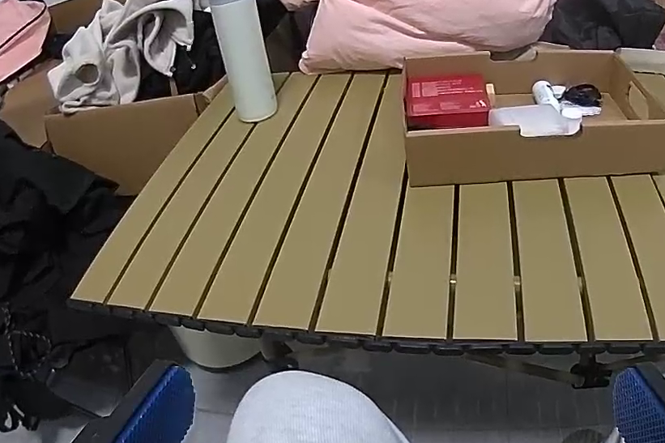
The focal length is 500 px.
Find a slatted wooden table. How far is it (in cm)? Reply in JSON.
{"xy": [487, 265], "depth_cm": 45.3}
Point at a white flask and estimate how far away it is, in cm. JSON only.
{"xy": [241, 46], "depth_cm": 62.3}
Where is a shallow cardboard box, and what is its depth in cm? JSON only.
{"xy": [568, 159], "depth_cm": 52.1}
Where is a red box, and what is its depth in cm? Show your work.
Position in the image: (446, 100)
Opposite edges: (405, 103), (491, 100)
Size in the image = √((491 - 405)² + (103 - 100)²) = 86 px
Physical size ≈ 10.8 cm
Distance = focal length × physical size / size in the image = 500 × 10.8 / 86 = 62.8 cm
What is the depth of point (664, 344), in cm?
36.7
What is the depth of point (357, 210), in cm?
52.7
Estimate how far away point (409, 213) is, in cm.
51.7
